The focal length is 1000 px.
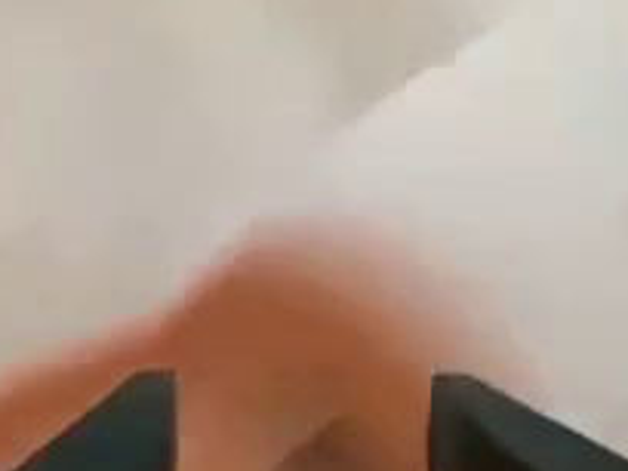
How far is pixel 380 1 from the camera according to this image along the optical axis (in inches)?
9.88

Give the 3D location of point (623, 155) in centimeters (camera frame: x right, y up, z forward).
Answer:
(7.2, 1.9, 24.2)

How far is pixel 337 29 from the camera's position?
25.0cm

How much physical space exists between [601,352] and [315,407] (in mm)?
66

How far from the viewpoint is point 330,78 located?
0.811ft

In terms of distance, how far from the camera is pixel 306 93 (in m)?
0.246

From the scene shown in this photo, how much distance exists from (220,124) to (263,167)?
1.5 cm

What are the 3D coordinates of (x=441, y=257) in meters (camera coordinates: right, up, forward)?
(0.029, -0.005, 0.238)

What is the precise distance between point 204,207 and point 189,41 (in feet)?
0.141

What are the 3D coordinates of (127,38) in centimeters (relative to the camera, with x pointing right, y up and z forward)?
(-4.8, 5.0, 25.0)

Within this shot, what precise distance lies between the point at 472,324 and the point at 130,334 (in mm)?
80

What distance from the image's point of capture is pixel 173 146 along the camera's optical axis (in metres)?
0.244

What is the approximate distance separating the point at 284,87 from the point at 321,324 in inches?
2.33

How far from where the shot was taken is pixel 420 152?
0.243 m

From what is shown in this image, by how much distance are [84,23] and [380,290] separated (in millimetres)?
101

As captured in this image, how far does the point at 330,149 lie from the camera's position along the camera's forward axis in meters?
0.244

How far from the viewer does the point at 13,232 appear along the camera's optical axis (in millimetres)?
240

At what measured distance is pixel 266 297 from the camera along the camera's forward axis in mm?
236
